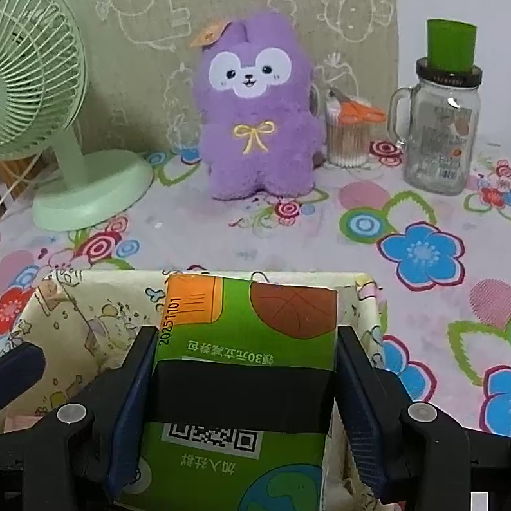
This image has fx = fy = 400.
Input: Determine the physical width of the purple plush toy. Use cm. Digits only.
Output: 11.9
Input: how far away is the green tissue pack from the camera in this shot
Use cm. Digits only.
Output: 8.0
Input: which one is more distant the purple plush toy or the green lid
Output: purple plush toy
